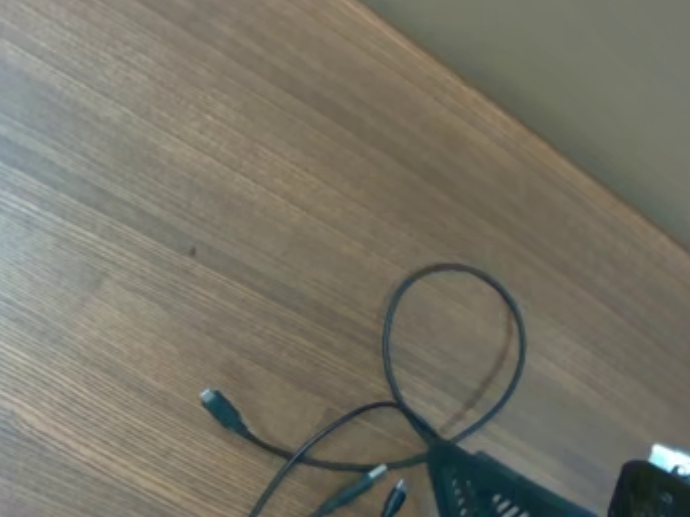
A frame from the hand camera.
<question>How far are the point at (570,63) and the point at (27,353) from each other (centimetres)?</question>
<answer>Approximately 42 centimetres.</answer>
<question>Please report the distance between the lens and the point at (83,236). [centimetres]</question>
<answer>Approximately 39 centimetres.</answer>
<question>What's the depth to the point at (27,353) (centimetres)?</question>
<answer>Approximately 36 centimetres.</answer>
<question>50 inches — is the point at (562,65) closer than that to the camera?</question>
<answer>Yes.</answer>
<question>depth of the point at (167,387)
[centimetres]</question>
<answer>Approximately 39 centimetres.</answer>
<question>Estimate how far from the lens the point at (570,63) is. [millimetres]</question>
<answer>Approximately 489 millimetres.</answer>
